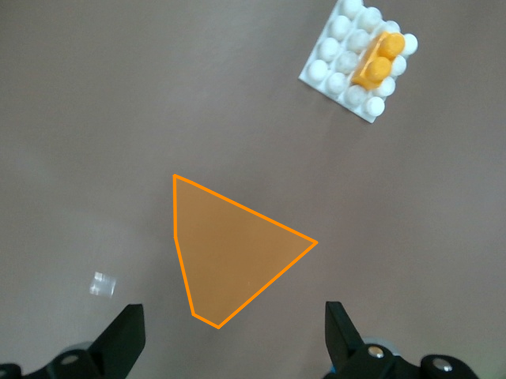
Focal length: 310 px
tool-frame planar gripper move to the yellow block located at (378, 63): Right by 164mm, up by 205mm
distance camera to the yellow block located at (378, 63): 381mm
